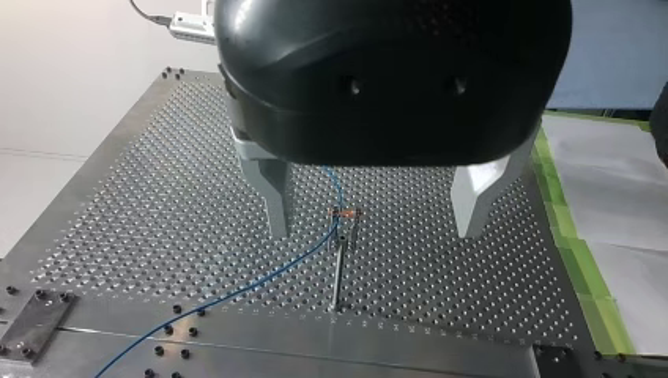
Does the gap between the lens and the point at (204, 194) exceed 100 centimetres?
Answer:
No.
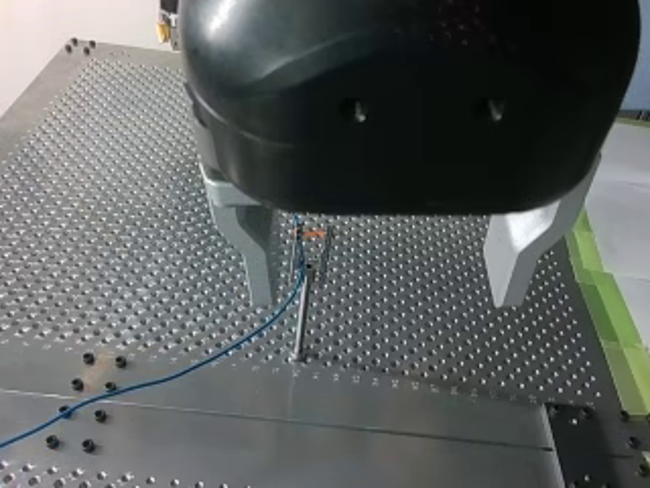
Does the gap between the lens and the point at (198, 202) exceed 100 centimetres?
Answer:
No.
